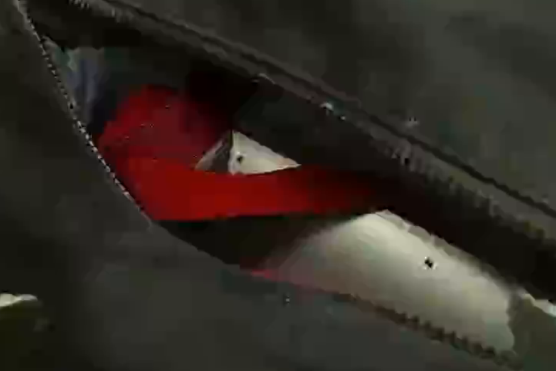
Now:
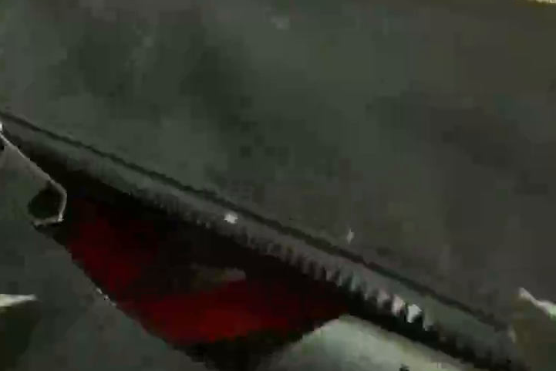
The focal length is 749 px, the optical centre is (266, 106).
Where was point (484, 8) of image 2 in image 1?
out of view
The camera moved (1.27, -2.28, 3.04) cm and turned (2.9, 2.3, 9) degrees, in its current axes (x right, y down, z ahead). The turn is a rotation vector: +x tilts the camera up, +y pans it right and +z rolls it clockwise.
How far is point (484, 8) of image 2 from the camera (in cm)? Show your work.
Match in image 1: out of view, so can't triangulate
Depth by eye ≈ 16.6 cm
